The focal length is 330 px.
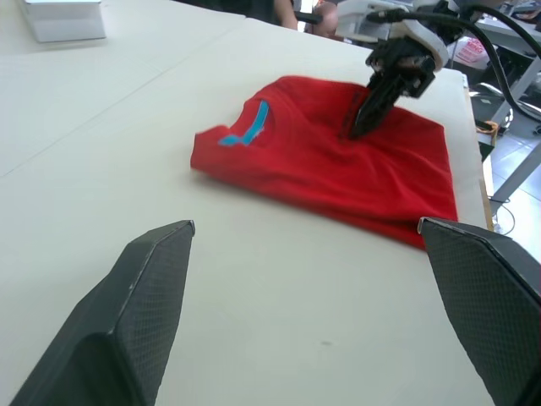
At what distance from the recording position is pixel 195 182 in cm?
27.4

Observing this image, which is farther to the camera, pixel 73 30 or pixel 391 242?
pixel 73 30

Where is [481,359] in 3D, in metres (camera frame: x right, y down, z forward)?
(0.046, 0.034, 0.071)

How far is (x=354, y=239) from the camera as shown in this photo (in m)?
0.246

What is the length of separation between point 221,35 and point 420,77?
1.237ft

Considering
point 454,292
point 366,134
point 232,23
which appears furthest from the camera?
point 232,23

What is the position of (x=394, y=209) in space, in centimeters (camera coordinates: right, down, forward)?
(9.9, 0.6, 26.7)

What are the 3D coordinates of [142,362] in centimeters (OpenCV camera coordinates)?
(-2.4, 3.0, 6.2)

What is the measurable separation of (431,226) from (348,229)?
0.164 m

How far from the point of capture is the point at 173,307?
7.9 centimetres

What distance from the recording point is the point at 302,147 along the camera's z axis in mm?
318

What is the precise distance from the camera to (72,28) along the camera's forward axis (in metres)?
0.465

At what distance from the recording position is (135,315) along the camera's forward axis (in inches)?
2.39

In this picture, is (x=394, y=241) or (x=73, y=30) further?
(x=73, y=30)

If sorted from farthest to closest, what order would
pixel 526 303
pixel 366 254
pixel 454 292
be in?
pixel 366 254
pixel 454 292
pixel 526 303

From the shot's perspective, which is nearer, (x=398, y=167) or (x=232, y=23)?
(x=398, y=167)

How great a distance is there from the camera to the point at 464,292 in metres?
0.078

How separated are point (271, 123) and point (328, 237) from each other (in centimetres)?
14.6

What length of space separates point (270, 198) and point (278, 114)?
117 mm

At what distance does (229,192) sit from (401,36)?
0.712ft

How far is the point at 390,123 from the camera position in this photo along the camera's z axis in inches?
14.51

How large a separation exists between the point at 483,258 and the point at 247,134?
26.8 centimetres

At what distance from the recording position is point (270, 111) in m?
0.349
